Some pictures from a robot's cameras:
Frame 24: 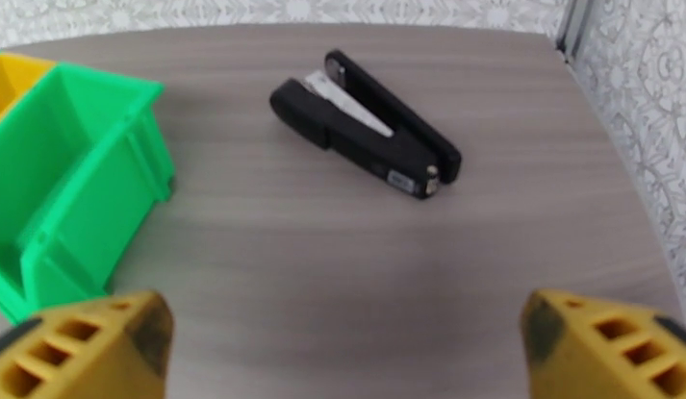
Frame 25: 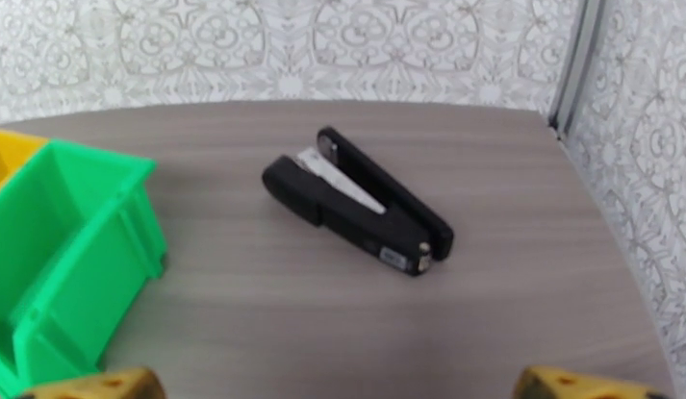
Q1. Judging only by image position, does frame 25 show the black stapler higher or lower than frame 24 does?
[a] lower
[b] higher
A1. [a]

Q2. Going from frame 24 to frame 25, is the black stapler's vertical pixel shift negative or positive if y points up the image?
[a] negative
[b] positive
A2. [a]

